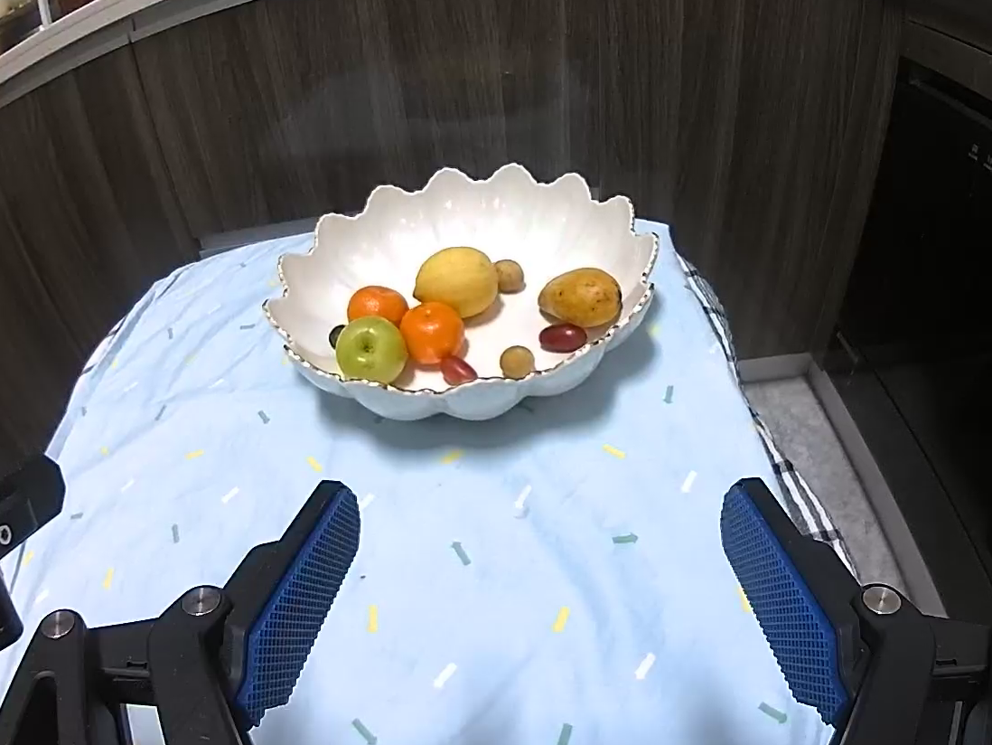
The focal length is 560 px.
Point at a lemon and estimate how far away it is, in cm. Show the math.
Position in the image: (455, 282)
Opposite edges: (422, 265), (499, 295)
Size in pixels = √((499 − 422)² + (295 − 265)²) = 83 px
True size ≈ 6.2 cm
Depth = focal length × true size / size in pixels = 560 × 6.2 / 83 = 41.8 cm
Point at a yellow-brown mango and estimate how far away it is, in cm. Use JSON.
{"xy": [579, 297], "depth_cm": 37.3}
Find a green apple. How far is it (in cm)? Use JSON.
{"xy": [370, 349], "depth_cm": 35.1}
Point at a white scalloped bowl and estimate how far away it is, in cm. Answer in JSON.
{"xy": [478, 218], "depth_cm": 49.7}
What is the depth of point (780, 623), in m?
0.081
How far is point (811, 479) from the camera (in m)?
0.838
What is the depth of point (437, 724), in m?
0.209
